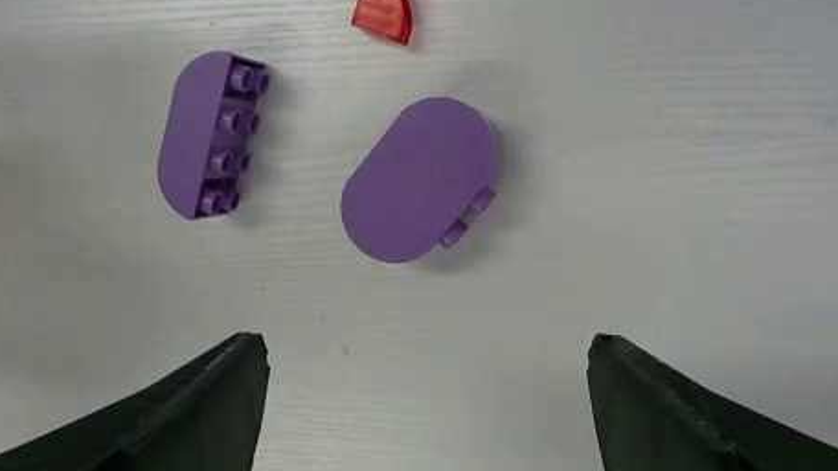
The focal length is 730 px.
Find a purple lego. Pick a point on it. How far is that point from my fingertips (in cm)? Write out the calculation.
Where the fingertips would meet: pixel (423, 350), depth ≈ 14.9 cm
Purple lego: pixel (212, 124), depth ≈ 26.2 cm
Forward = object depth - fingertip depth = 26.2 - 14.9 = 11.3 cm
Right of the fingertips ≈ -7.7 cm
Down from the fingertips ≈ -6.6 cm
Distance = √(forward² + right² + down²) = √(11.3² + (-7.7)² + (-6.6)²) = 15.2 cm
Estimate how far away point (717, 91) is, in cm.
25.7
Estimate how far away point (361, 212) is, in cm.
25.6
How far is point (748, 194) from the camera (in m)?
0.26
